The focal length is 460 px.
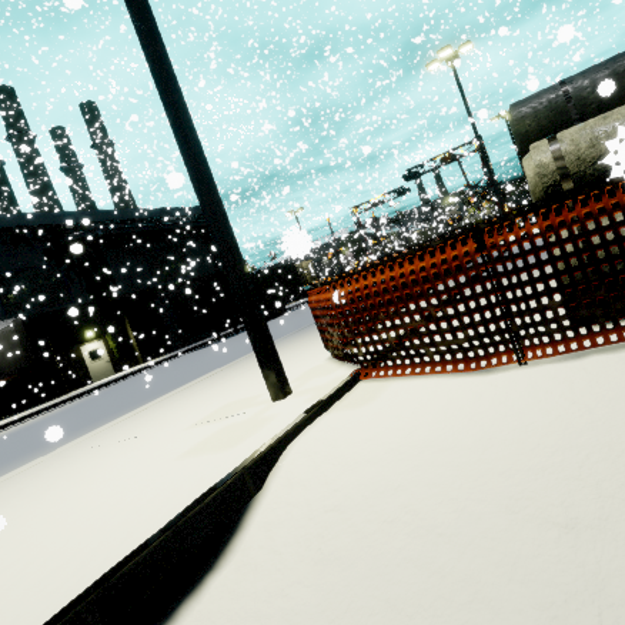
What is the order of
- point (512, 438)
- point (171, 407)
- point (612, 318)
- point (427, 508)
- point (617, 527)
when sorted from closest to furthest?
point (617, 527)
point (427, 508)
point (512, 438)
point (612, 318)
point (171, 407)

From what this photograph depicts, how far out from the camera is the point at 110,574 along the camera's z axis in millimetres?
3783

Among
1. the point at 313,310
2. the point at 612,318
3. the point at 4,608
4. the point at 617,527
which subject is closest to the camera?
the point at 617,527

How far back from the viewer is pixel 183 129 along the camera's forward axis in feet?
16.2

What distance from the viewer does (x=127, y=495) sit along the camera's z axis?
3.85 m

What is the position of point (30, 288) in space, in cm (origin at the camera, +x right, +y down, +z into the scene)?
(-1624, -151, 2841)

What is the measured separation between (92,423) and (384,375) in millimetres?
9714

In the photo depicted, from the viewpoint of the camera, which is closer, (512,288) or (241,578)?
(241,578)

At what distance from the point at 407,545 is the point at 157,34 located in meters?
5.41

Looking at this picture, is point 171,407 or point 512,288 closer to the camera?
point 512,288

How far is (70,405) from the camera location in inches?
840

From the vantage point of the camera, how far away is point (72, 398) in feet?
77.8

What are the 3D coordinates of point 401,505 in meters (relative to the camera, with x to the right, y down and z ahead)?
(0.49, 1.03, 2.50)

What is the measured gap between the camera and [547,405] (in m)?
2.77

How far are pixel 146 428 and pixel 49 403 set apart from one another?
21816mm

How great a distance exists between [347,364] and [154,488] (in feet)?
8.58

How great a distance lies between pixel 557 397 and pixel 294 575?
75.1 inches

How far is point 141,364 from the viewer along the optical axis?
31668 mm

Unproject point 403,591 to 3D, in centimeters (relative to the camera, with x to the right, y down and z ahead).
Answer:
(41, 122, 206)

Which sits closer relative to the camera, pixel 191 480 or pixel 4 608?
pixel 4 608

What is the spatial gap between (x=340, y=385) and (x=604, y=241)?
126 inches

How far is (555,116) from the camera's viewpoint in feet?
30.1

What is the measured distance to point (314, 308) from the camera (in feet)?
20.4
